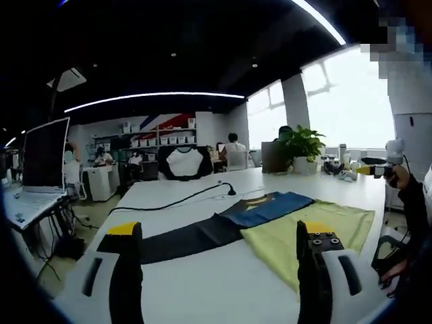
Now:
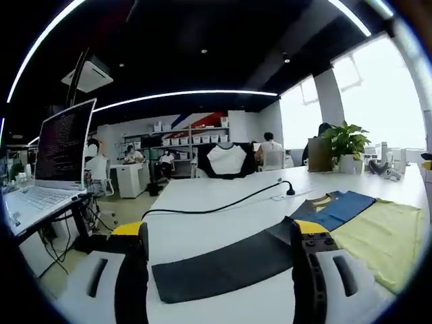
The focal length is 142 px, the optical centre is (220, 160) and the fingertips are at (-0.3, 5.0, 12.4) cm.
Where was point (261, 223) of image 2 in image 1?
[194, 218]
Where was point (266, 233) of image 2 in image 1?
[194, 225]
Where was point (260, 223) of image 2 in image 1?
[193, 218]
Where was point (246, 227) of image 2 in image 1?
[181, 221]
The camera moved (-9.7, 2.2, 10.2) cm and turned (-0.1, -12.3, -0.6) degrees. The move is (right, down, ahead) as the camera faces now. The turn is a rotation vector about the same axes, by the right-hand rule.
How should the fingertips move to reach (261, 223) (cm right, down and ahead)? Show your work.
Same point in image 1: (194, 218)
Lens distortion: too large to triangulate
Depth ≈ 32.8 cm
Right of the camera ≈ 10.5 cm
Down from the camera ≈ 16.0 cm
From the fingertips = (right, down, depth) − fingertips = (10.5, 16.0, 32.8) − (-0.3, 5.0, 12.4) = (10.8, 11.0, 20.4) cm
Between the fingers? no
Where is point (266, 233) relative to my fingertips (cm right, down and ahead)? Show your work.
Same point in image 1: (194, 225)
Lens distortion: too large to triangulate
Depth ≈ 27.3 cm
Right of the camera ≈ 10.1 cm
Down from the camera ≈ 16.1 cm
From the fingertips = (right, down, depth) − fingertips = (10.1, 16.1, 27.3) − (-0.3, 5.0, 12.4) = (10.4, 11.1, 14.9) cm
Between the fingers? no
